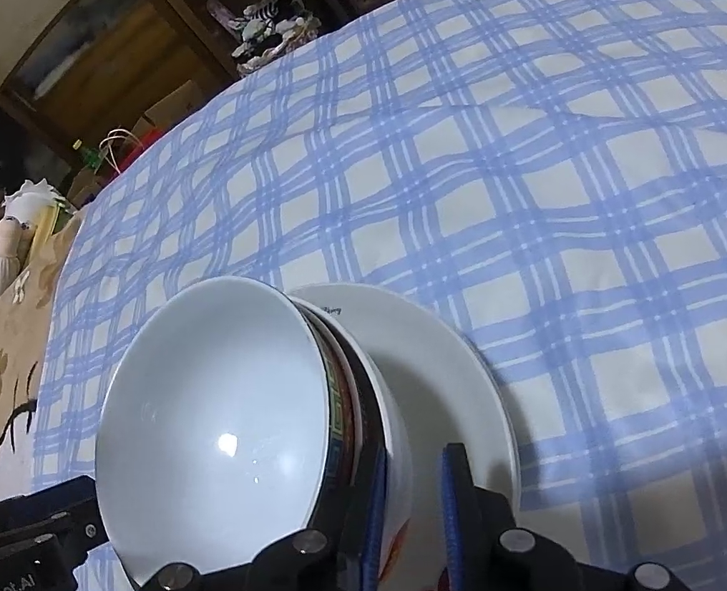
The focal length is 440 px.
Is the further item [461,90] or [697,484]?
[461,90]

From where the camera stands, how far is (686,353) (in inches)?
5.60

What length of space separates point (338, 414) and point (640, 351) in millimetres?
125

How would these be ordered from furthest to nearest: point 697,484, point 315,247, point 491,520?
point 315,247
point 697,484
point 491,520

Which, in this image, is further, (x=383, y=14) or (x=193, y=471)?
(x=383, y=14)

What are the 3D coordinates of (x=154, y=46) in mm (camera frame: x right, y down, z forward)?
(-717, -842, 1189)

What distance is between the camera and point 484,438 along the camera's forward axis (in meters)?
0.151

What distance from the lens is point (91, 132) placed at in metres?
1.380

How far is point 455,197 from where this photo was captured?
229mm

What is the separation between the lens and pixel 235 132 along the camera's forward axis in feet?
1.341

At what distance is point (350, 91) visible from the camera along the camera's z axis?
35.3cm

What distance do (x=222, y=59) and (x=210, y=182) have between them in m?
1.162

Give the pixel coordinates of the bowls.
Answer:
[216, 434]

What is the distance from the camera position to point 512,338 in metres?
0.186

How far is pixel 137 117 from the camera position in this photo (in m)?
1.378

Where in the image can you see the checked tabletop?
(667, 227)

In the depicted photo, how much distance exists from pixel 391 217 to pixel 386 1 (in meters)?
1.547

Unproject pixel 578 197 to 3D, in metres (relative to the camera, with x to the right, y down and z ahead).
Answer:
(0.104, -0.051, 0.197)

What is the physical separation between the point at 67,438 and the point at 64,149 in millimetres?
1553
